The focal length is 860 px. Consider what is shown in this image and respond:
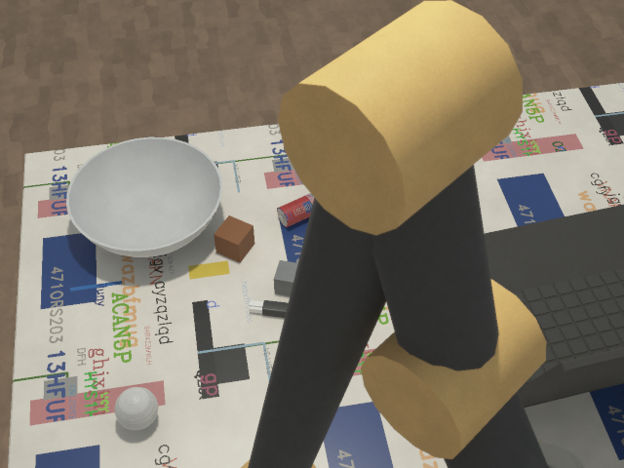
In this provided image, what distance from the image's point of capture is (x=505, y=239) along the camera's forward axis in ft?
3.326

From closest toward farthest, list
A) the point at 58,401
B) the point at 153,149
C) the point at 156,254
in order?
the point at 58,401 < the point at 156,254 < the point at 153,149

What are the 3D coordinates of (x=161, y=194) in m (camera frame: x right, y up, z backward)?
(-0.188, 0.049, -1.068)

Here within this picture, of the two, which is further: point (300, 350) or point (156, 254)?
point (156, 254)

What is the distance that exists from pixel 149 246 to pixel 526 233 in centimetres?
44.7

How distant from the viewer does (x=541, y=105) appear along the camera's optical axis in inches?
46.60

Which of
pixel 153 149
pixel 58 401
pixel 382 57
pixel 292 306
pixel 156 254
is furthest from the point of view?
pixel 153 149

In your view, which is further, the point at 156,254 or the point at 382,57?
the point at 156,254

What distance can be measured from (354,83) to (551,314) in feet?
2.448

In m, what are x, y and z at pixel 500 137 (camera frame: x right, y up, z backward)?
(0.064, 0.032, -0.290)

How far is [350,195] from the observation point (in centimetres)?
27.8

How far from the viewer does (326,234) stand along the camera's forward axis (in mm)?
323

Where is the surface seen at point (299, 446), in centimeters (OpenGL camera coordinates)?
(-0.7, -12.5, -50.5)

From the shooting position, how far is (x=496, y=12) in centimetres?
281.2

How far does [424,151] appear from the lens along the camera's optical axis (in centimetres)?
25.6

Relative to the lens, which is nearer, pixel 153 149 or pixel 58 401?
pixel 58 401

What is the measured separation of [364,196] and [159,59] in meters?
2.485

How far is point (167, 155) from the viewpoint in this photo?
1.065m

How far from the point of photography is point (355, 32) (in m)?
2.741

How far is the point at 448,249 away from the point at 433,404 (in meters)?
0.077

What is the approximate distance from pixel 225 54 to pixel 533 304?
1.904 m

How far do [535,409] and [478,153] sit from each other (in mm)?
660

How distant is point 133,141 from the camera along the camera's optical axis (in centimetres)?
105.4
